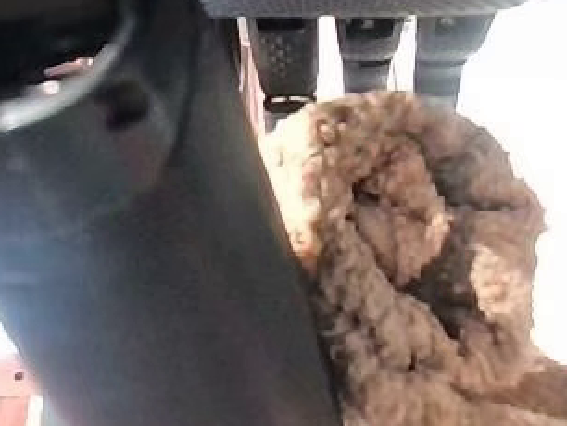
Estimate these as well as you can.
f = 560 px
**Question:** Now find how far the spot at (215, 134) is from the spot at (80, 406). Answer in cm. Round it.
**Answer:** 4cm

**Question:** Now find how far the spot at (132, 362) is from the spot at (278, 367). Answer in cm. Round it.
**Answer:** 2cm

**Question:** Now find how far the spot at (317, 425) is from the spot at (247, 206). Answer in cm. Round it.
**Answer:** 4cm

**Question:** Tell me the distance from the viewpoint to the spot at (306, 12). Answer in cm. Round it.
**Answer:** 8cm

